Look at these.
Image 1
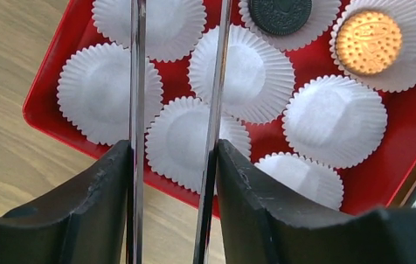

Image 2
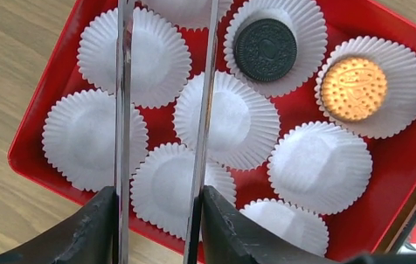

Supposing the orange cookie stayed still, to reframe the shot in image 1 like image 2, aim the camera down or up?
up
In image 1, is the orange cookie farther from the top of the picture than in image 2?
no
